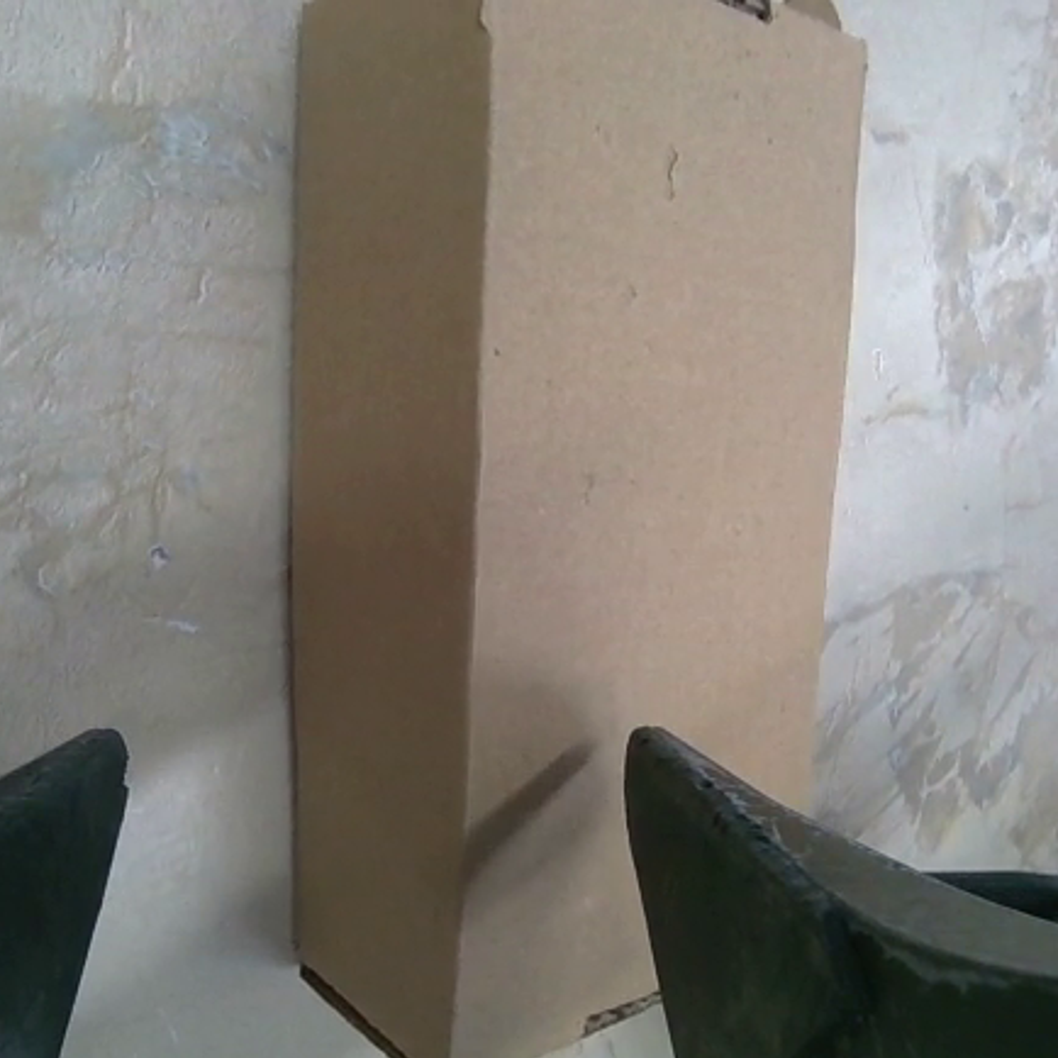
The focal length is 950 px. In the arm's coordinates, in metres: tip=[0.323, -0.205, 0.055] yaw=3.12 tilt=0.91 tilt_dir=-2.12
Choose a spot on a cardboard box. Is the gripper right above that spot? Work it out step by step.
Cardboard box: at (574, 208)
Spot straight below the gripper: (265, 708)
Error right in the picture ≈ 0.024 m
Error up in the picture ≈ 0.084 m
Picture right, in the arm's axes = (cos(yaw), sin(yaw)) = (cos(3.12), sin(3.12)) = (-1.000, 0.022)
Picture up, in the arm's axes = (-sin(yaw), cos(yaw)) = (-0.022, -1.000)
Move = error right × picture right + error up × picture up = 0.024 × (-1.000, 0.022) + 0.084 × (-0.022, -1.000) = (-0.026, -0.083) m
Goal = tip + move = (0.323, -0.205) + (-0.026, -0.083) = (0.297, -0.288) m
Length of the move = √((-0.026)² + (-0.083)²) = 0.087 m
Lined up (within 0.02 m)? 0.087 ≥ 0.02, so no
